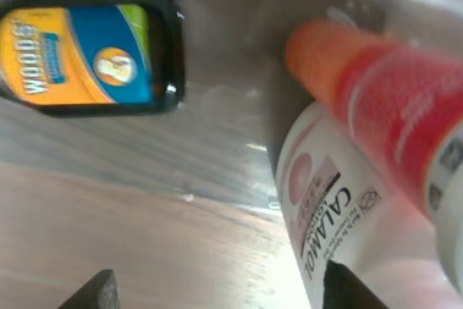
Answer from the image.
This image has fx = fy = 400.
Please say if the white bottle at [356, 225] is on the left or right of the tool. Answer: Confirmed: right.
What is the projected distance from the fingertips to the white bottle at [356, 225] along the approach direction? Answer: That'd be 1.9 cm.
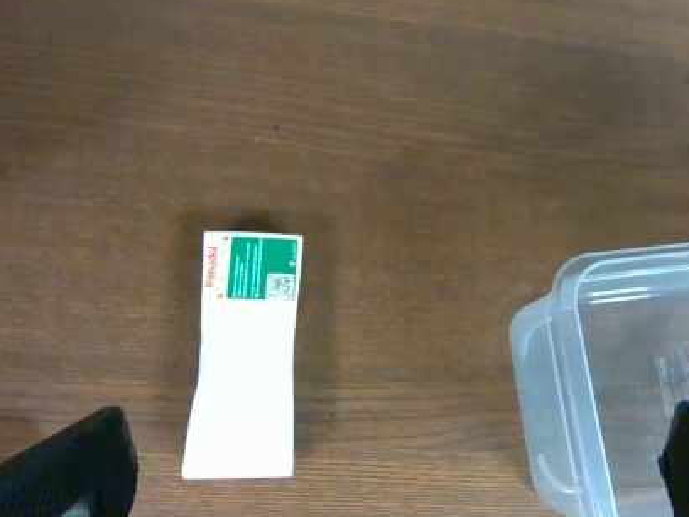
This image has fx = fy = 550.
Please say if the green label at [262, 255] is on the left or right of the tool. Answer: Confirmed: left.
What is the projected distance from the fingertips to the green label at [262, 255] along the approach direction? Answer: That'd be 18.1 cm.
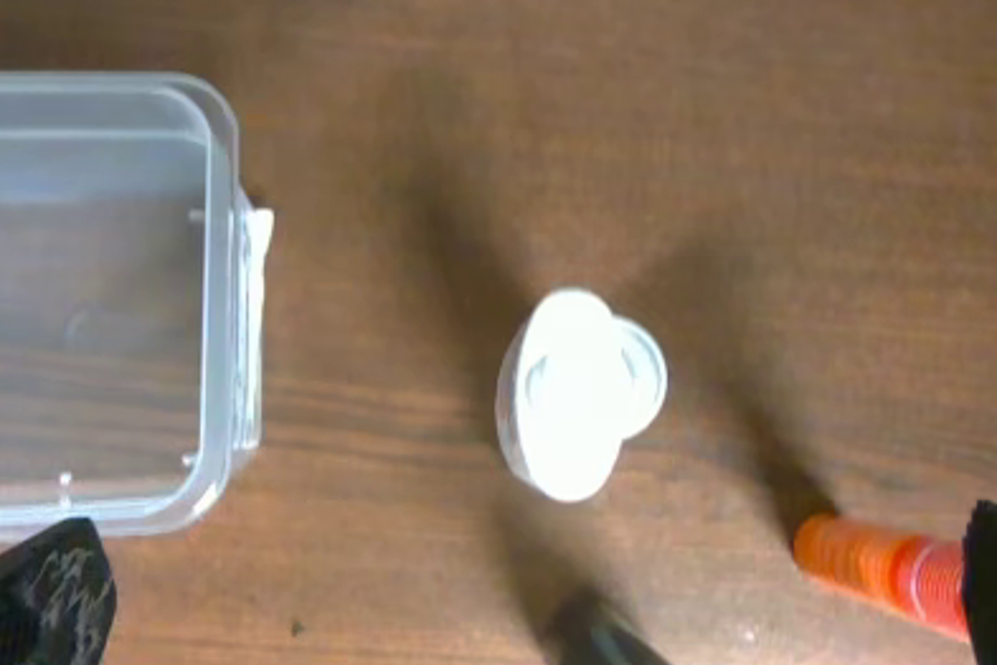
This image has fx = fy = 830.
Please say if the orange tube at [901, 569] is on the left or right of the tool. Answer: Confirmed: right.
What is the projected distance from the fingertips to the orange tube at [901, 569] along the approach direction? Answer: That'd be 12.6 cm.
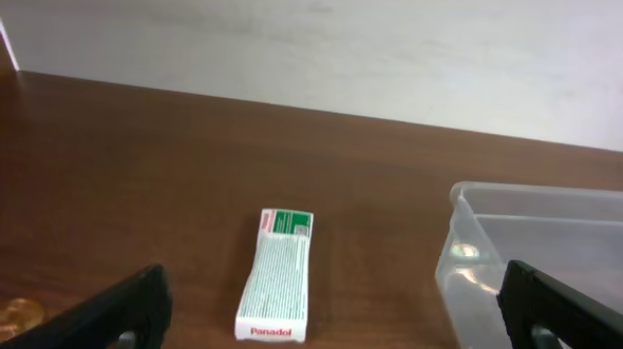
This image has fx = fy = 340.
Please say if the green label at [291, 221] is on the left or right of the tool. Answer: Confirmed: left.
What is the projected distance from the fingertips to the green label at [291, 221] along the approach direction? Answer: That'd be 19.4 cm.
